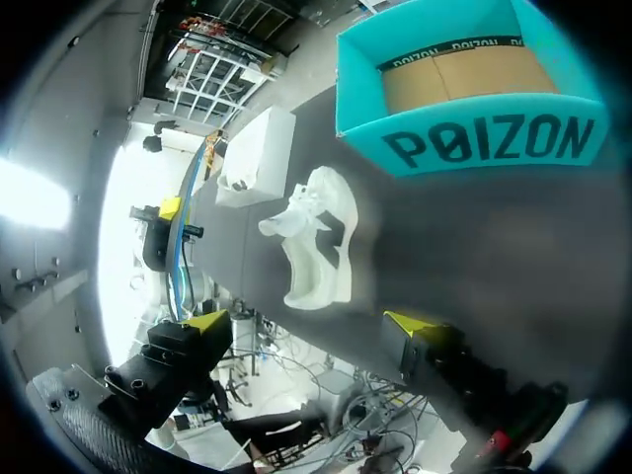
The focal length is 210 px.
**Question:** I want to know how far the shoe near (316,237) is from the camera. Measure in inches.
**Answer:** 14.2 inches

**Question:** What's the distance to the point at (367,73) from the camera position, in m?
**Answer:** 0.312 meters

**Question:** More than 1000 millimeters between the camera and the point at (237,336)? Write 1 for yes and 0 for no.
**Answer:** 1

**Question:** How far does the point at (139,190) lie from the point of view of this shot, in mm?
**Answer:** 3316 millimeters

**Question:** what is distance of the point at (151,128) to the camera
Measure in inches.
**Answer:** 130.4 inches

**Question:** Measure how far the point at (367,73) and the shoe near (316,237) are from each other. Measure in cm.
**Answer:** 35.4 centimeters

